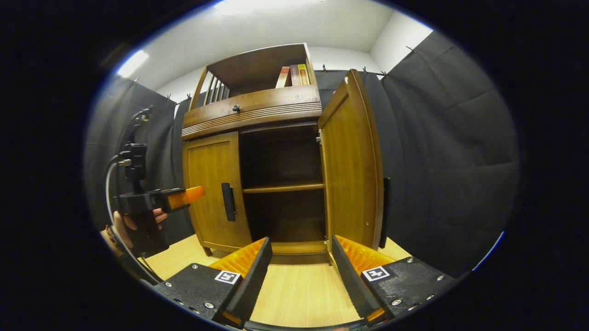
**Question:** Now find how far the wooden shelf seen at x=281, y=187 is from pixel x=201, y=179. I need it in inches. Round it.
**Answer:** 13 inches.

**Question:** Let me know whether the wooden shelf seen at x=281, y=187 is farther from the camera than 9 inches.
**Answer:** Yes.

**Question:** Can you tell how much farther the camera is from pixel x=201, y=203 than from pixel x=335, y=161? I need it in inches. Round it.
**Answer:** 6 inches.

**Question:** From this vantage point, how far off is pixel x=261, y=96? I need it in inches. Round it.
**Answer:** 19 inches.

